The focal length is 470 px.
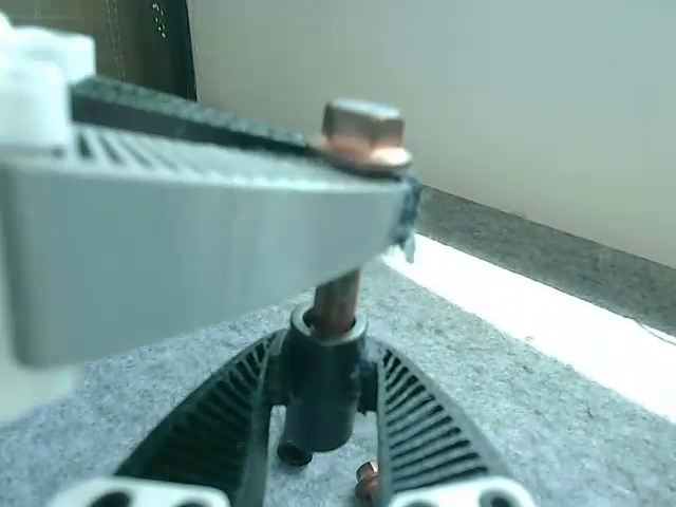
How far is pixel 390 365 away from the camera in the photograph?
0.364 feet

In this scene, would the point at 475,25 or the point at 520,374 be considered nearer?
the point at 520,374

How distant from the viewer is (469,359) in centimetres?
30.5

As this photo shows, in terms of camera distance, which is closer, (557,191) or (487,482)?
(487,482)

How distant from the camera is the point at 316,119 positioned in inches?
24.09

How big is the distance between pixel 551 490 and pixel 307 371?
0.183 m

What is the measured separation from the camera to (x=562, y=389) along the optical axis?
11.36 inches

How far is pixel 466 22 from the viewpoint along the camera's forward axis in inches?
17.66

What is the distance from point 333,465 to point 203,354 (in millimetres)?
110

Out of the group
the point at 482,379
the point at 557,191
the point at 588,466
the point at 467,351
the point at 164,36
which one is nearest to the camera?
the point at 588,466

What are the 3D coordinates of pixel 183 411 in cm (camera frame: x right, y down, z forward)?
(-3.2, 3.0, 9.1)

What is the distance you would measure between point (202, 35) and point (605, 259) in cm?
60.3

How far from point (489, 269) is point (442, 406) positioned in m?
0.316

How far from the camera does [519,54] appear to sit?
0.431 meters

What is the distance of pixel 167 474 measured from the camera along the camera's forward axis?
0.078m

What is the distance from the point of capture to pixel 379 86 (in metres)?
0.534

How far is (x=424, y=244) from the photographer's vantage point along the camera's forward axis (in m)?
0.425

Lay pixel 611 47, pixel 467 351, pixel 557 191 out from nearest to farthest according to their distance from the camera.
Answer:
pixel 467 351, pixel 611 47, pixel 557 191

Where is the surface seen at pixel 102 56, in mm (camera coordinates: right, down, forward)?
(-331, -265, 639)

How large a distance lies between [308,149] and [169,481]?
0.213ft

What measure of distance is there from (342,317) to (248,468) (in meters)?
0.038

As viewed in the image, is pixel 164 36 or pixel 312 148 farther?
pixel 164 36

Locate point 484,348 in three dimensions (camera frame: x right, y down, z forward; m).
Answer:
(0.088, 0.062, 0.315)
